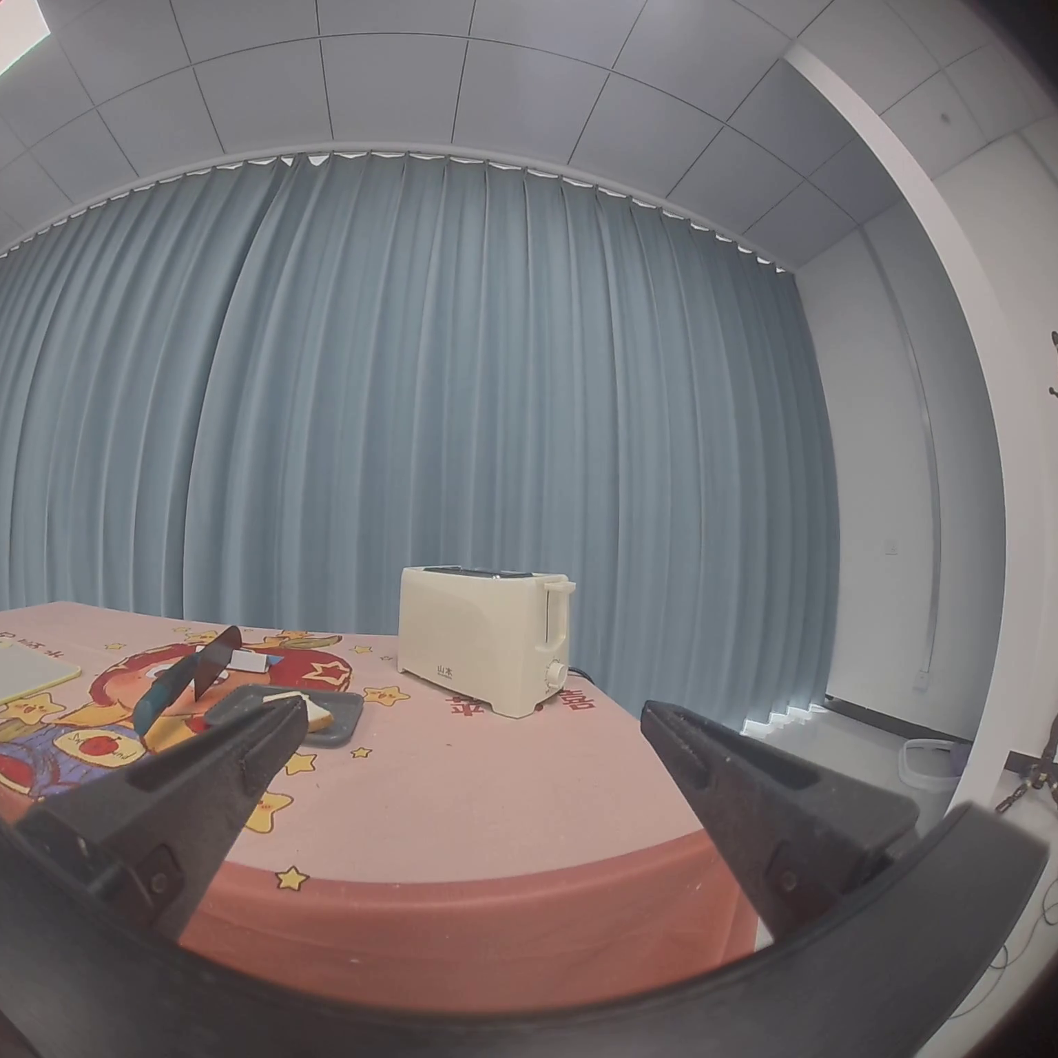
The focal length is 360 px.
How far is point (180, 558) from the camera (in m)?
1.07
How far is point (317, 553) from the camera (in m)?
1.16
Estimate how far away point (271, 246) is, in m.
1.14
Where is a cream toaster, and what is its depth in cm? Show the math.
Position in the image: (484, 634)
Opposite edges: (479, 700), (489, 571)
Size in the image = sqrt((489 - 479)^2 + (700 - 571)^2) = 129 px
True size ≈ 15.7 cm
Depth = focal length * true size / size in the image = 360 * 15.7 / 129 = 43.8 cm
